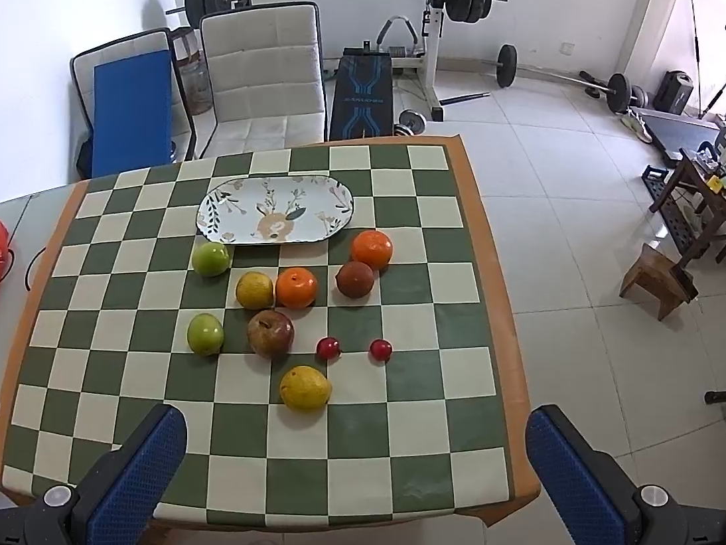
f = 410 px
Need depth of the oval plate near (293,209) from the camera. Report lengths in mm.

716mm.

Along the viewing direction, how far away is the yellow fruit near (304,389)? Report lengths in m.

0.500m.

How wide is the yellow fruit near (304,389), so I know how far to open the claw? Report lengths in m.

0.066m.

